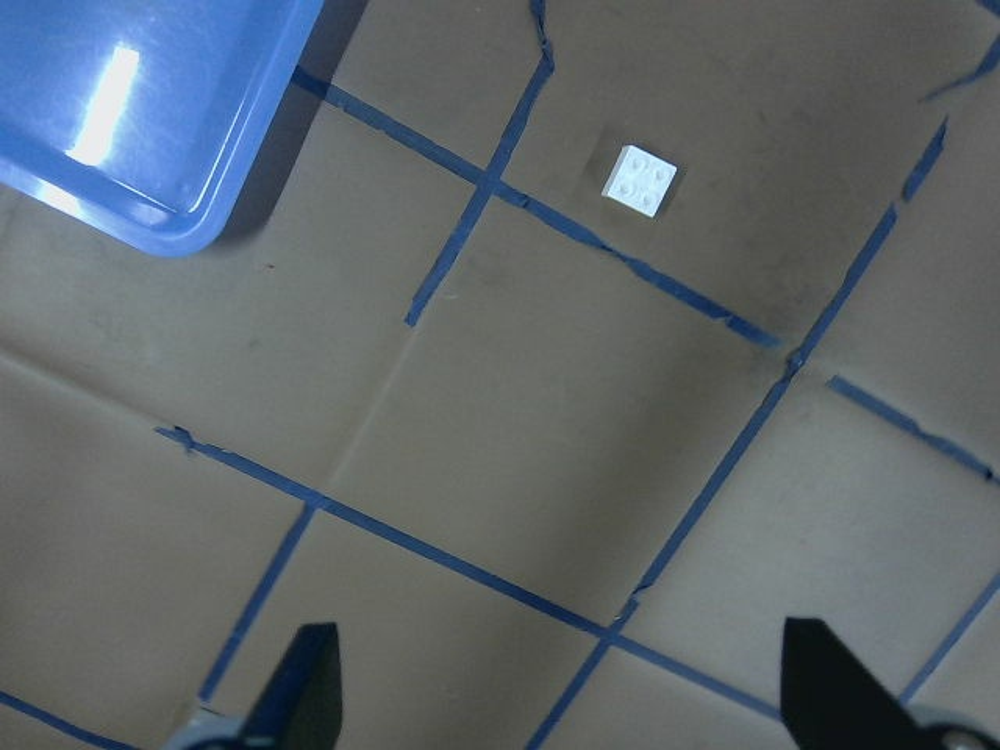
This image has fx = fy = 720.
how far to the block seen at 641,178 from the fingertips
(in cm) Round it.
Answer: ~33 centimetres
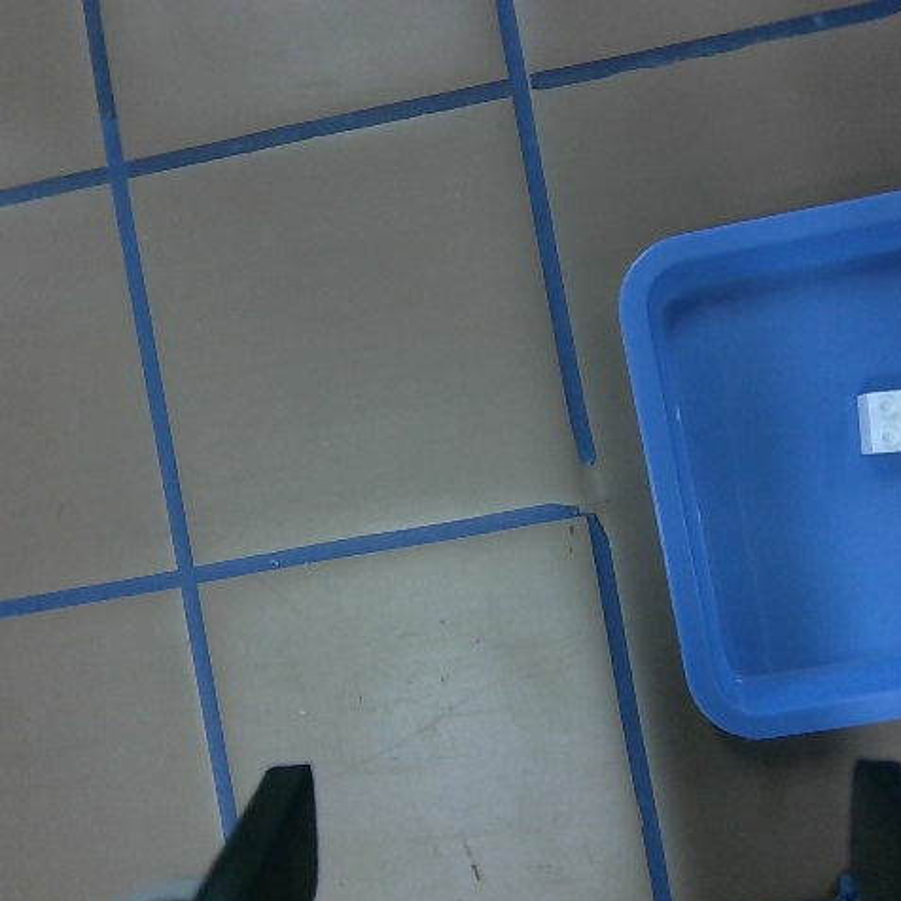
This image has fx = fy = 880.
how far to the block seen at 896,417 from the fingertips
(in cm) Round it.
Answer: ~36 centimetres
